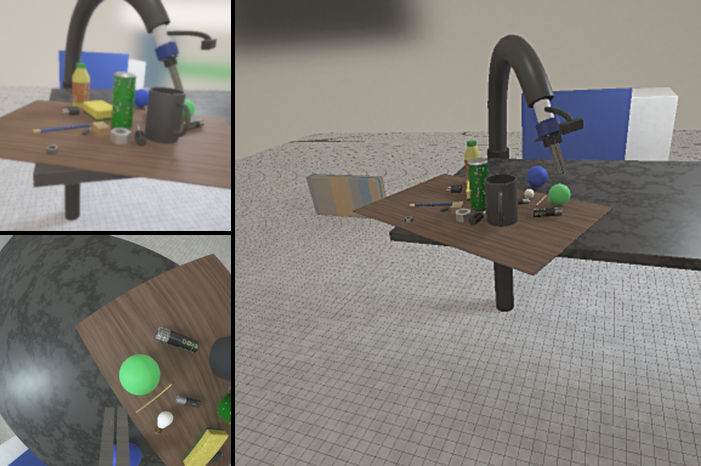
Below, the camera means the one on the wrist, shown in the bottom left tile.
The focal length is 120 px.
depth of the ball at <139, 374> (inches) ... 5.4
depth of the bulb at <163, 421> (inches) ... 6.3
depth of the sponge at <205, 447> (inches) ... 5.5
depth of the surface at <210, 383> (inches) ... 6.8
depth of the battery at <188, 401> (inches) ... 6.5
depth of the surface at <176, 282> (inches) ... 7.2
